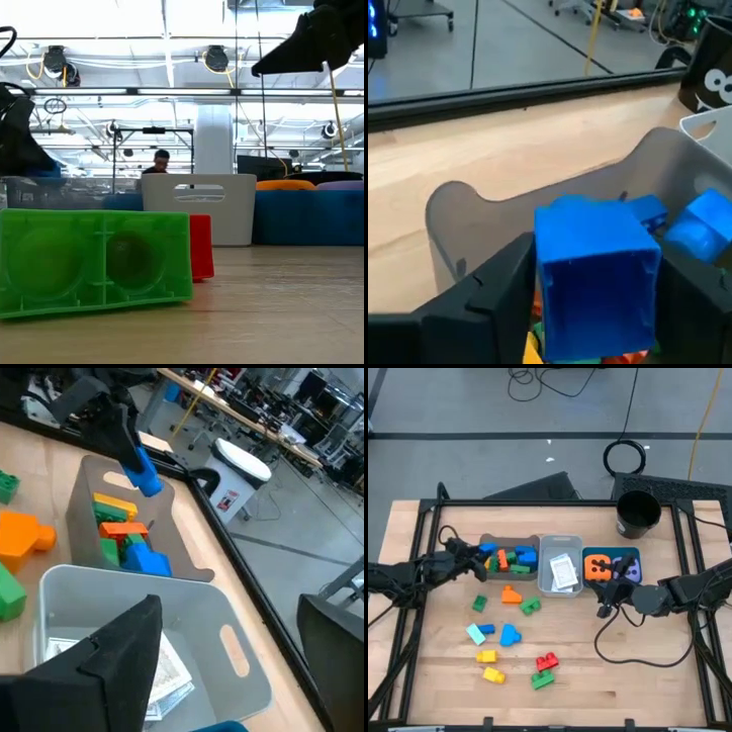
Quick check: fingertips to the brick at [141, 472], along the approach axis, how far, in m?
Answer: approximately 0.308 meters
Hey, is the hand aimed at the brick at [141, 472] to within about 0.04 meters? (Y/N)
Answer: N
